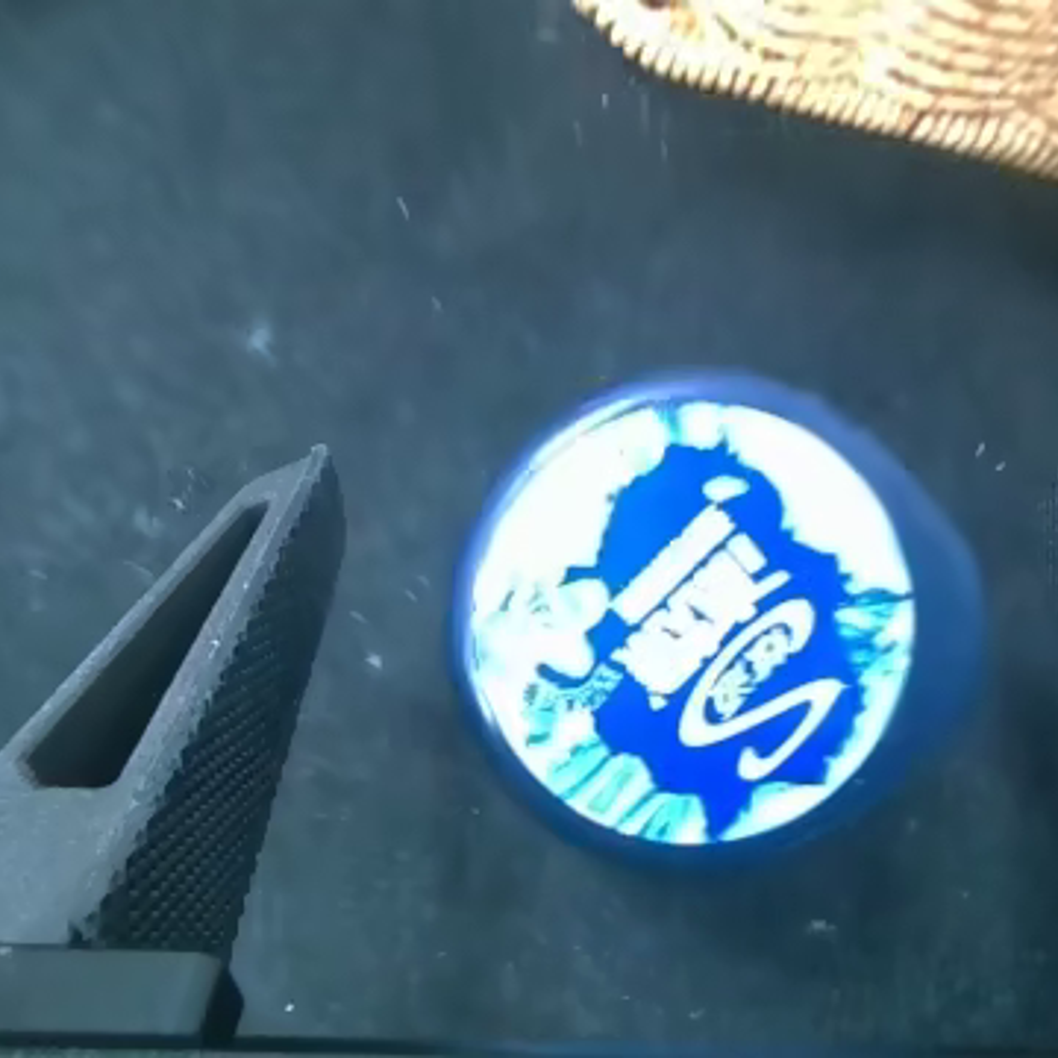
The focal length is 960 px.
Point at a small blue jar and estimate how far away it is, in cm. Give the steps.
Pixel: (718, 592)
Opposite edges: (546, 435), (859, 806)
Apparent span = sqrt((859 - 546)**2 + (806 - 435)**2) = 485 px
Physical span ~ 4.5 cm
Distance from the camera = focal length * physical span / apparent span = 960 * 4.5 / 485 = 8.9 cm
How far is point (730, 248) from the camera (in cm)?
17.5
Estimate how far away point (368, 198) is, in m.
0.171
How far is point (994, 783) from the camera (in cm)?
16.7
